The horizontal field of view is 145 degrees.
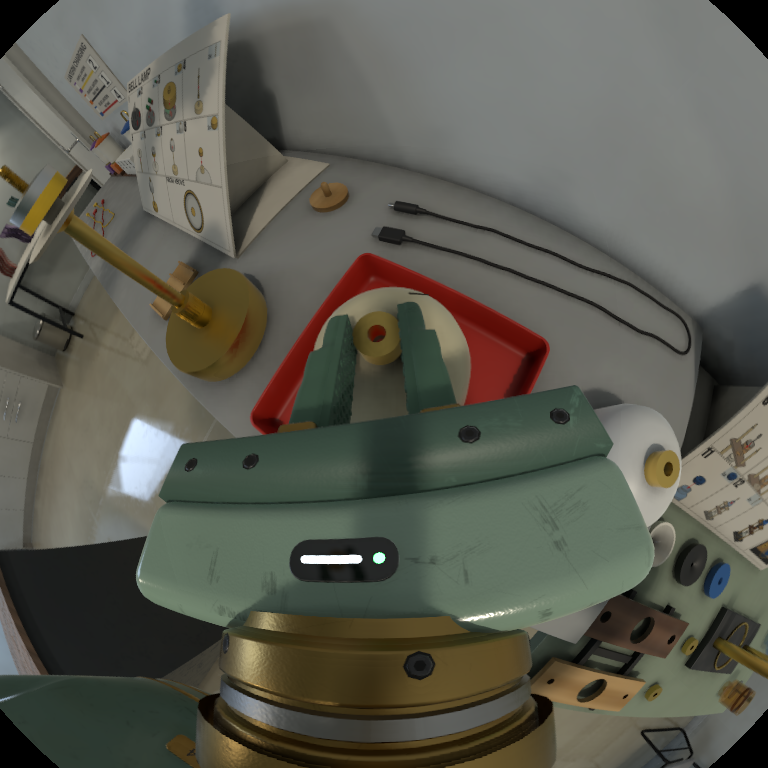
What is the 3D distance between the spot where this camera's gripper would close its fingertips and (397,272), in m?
0.125

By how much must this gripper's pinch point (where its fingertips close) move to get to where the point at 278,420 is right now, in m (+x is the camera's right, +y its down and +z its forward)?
(-0.093, 0.063, 0.116)

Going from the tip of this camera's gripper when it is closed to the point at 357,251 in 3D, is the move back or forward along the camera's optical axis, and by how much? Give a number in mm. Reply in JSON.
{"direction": "forward", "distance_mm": 151}

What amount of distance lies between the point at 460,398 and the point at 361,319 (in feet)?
0.241

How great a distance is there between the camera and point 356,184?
0.330 meters

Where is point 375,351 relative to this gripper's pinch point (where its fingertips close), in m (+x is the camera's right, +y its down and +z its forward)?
(0.000, 0.014, -0.007)

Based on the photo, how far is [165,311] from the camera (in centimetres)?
32.6

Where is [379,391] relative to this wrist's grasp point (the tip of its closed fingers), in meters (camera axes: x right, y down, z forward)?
(0.001, 0.033, 0.004)

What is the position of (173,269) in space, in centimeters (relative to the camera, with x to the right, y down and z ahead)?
(-31.6, -17.2, 35.6)

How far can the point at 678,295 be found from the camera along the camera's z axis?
0.219 meters

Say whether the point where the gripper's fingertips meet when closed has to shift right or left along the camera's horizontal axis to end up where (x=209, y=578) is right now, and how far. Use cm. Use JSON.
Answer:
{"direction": "left", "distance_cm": 3.0}

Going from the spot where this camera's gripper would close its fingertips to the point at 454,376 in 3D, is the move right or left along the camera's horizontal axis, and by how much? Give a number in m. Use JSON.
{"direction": "right", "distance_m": 0.042}

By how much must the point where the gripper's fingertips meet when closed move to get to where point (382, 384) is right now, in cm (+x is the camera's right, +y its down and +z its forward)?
(0.3, 3.0, 0.4)

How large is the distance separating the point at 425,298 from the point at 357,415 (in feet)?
0.259

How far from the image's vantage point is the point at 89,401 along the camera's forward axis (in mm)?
1381

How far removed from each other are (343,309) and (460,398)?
8.7 centimetres

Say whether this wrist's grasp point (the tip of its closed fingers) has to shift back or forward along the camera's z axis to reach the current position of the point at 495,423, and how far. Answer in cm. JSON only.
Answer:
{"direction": "back", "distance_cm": 8.9}

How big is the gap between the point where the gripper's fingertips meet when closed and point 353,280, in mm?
133

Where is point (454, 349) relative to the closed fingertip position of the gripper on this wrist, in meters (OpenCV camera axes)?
(0.042, 0.010, 0.012)

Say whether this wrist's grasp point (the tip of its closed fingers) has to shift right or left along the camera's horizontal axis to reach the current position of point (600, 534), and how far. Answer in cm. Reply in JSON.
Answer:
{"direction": "right", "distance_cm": 3.9}
